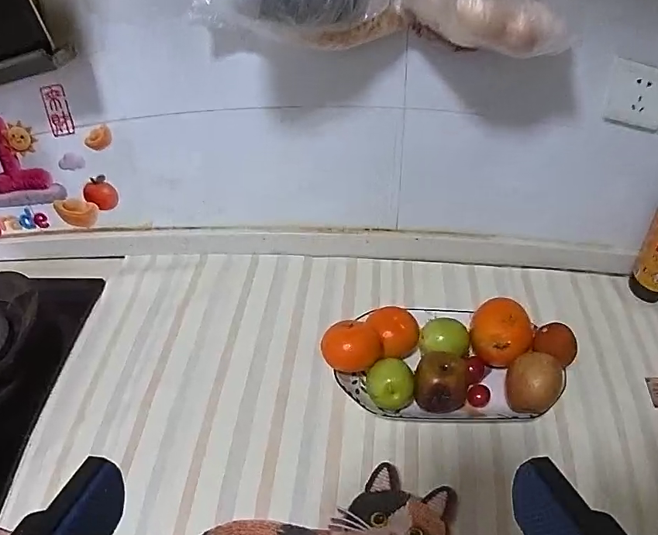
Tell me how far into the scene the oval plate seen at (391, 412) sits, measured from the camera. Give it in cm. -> Roughly 48.3 cm from the viewpoint.
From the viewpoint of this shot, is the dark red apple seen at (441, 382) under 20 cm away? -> No.
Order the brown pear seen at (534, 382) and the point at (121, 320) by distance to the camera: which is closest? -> The brown pear seen at (534, 382) is in front.
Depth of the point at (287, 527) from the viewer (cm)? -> The camera is 40.5 cm from the point at (287, 527).
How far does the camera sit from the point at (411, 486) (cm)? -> The camera is 43.5 cm from the point at (411, 486).
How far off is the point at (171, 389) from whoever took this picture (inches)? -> It's about 20.9 in away.
